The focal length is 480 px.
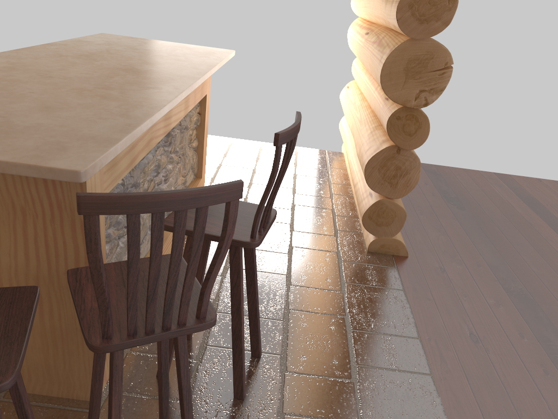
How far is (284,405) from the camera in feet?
7.54

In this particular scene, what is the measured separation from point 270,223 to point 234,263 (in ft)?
0.78

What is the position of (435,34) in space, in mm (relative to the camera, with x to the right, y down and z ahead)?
(969, -1083, 2987)

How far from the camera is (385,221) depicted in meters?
3.71

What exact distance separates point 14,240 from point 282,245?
215cm

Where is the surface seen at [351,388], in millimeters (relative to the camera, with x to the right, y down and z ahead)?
(370, 907, 2455)

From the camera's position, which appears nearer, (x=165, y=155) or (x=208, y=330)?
(x=208, y=330)

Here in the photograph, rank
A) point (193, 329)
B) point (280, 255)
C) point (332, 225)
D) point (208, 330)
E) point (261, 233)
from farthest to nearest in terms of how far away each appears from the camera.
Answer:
1. point (332, 225)
2. point (280, 255)
3. point (208, 330)
4. point (261, 233)
5. point (193, 329)

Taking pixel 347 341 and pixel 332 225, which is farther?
pixel 332 225

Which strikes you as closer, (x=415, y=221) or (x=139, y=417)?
(x=139, y=417)

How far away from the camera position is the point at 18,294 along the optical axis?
1.46 metres

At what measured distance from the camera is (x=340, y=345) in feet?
9.01

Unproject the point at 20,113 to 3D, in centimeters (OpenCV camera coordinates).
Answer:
(-96, -36, 179)

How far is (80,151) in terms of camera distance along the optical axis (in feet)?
4.91

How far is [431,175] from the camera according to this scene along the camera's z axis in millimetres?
5771

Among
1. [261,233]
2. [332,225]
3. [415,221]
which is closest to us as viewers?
[261,233]

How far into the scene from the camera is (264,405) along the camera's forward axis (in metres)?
2.29

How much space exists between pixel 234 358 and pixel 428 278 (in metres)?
1.86

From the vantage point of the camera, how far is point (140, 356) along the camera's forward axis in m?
2.48

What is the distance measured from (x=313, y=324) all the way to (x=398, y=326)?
536 mm

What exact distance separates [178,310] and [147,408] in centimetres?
96

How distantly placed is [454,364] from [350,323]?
0.63 m

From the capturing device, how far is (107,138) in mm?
1647
